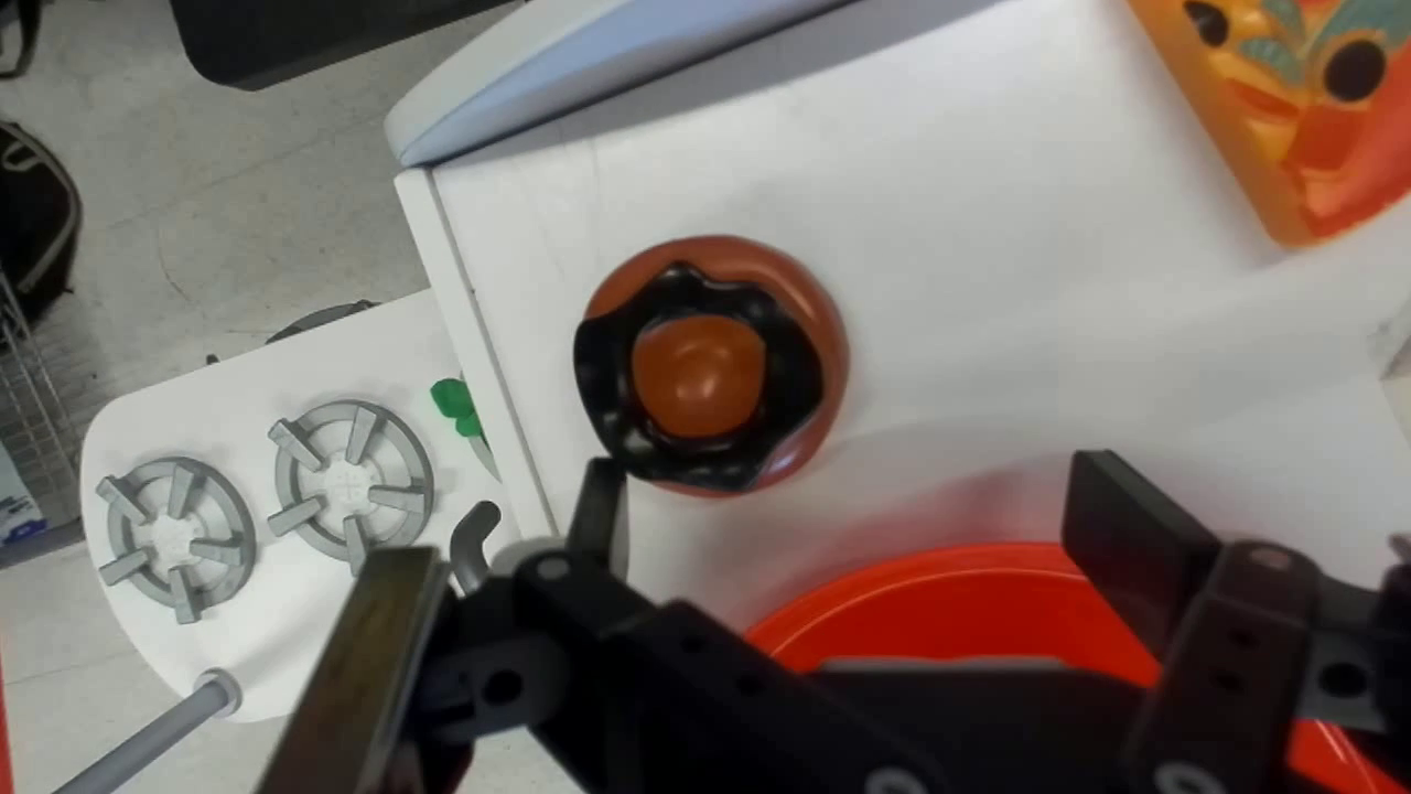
The breadth of the donut @ (712, 364) is about 6.0cm.
Along the camera's viewing axis, the donut @ (712, 364) is 16.7cm out.
Taking depth into account, the donut @ (712, 364) and the plate @ (948, 619) are 8.6cm apart.
